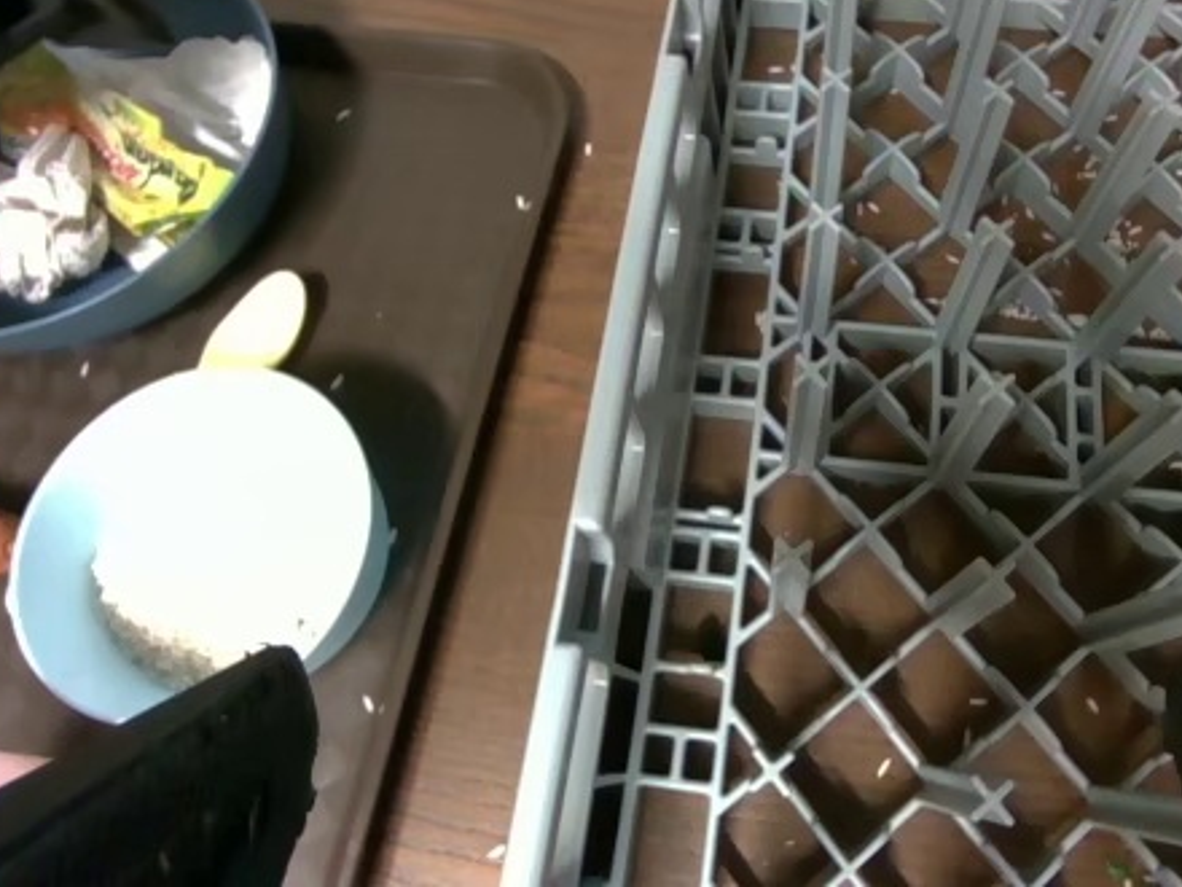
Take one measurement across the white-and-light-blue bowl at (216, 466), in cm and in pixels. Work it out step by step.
Real size ≈ 12.1 cm
Opposite edges: (12, 584), (378, 486)
Size in the image = √((378 - 12)² + (584 - 486)²) = 379 px
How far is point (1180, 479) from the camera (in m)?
0.316
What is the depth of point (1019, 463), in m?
0.320
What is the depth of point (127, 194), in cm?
35.7
